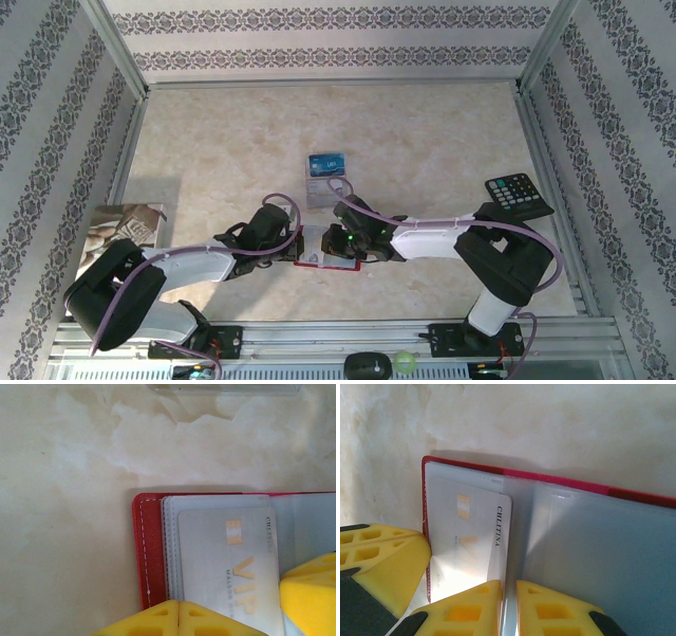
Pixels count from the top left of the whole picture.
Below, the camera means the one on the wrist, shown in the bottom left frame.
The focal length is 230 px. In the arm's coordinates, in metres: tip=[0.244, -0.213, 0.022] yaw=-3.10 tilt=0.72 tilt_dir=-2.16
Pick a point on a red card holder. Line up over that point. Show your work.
Red card holder: at (148, 550)
Going straight down, the gripper lands at: (167, 607)
Gap right in the image ≈ -0.011 m
Gap up in the image ≈ 0.025 m
Image right, in the arm's axes = (cos(yaw), sin(yaw)) = (cos(-3.10), sin(-3.10)) = (-0.999, -0.042)
Image up, in the arm's axes = (-sin(yaw), cos(yaw)) = (0.042, -0.999)
Move = gap right · image right + gap up · image up = -0.011 · (-0.999, -0.042) + 0.025 · (0.042, -0.999) = (0.012, -0.025) m
Goal = tip + move = (0.244, -0.213) + (0.012, -0.025) = (0.256, -0.238) m
Distance to move = √(0.012² + (-0.025)²) = 0.028 m
Already lined up (within 0.02 m)? 0.028 ≥ 0.02, so no
